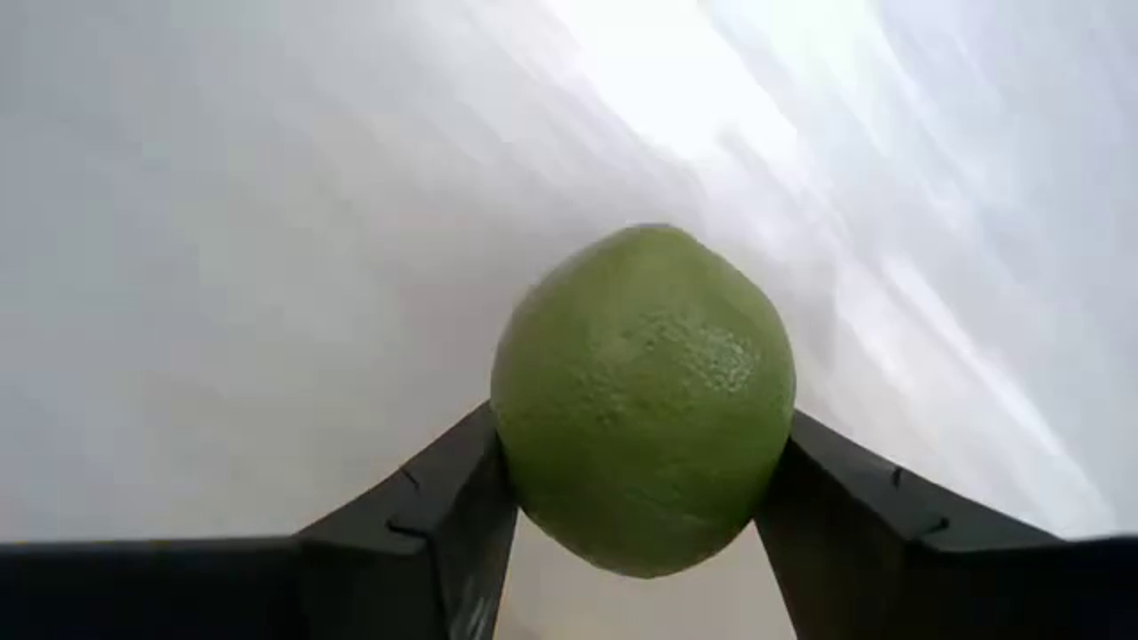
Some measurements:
**Question:** Do you know how wide the round green toy fruit is? A rough figure will do. Reply in plain English.
**Answer:** The round green toy fruit: about 4 cm.

